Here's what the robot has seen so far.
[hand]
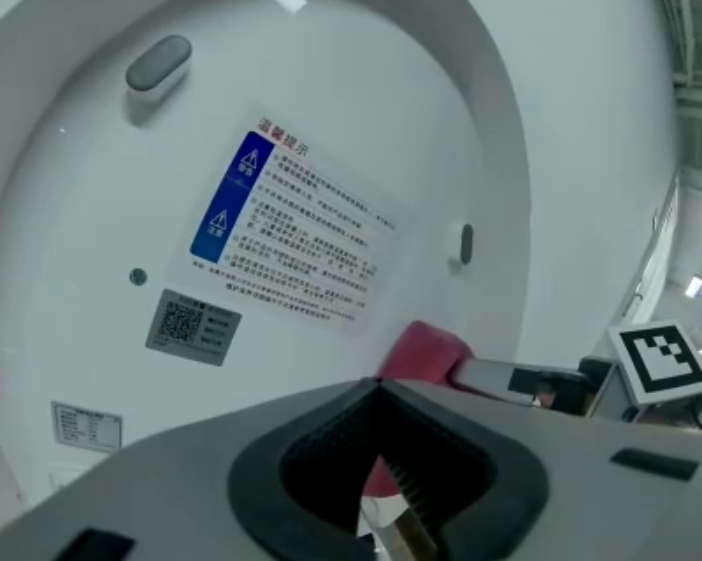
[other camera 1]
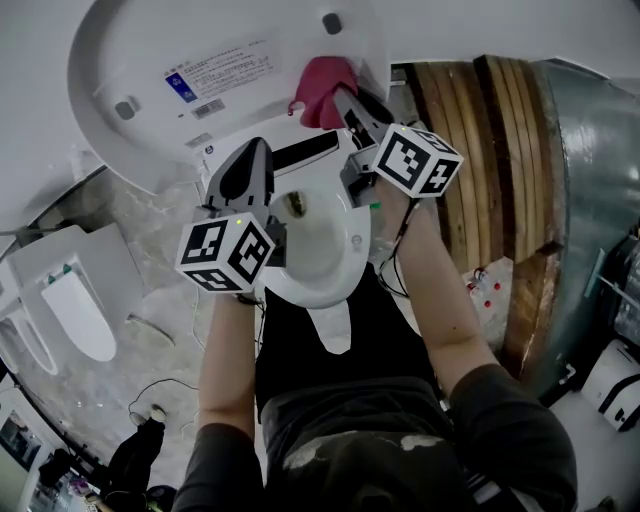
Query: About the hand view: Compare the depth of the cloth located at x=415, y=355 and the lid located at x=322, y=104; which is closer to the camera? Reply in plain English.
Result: Going with the lid.
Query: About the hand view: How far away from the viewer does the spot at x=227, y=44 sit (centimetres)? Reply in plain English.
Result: 11.1 centimetres or so.
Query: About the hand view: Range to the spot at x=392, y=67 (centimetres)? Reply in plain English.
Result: About 16.5 centimetres.
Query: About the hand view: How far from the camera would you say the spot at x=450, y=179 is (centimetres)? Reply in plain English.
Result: The spot at x=450, y=179 sits about 22.3 centimetres away.
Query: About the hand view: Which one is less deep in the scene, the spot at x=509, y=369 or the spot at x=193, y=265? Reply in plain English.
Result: Should be the spot at x=193, y=265.
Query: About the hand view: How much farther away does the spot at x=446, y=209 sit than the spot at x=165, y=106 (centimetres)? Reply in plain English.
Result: Roughly 12.1 centimetres farther from the camera.
